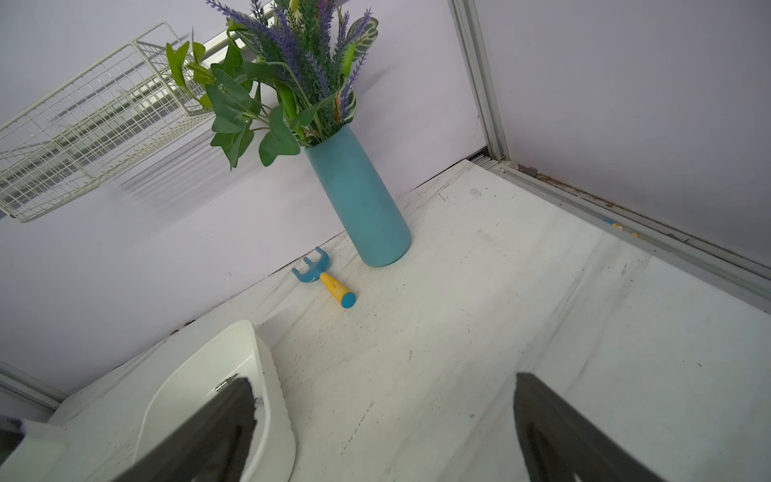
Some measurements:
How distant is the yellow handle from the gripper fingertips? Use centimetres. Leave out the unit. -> 34
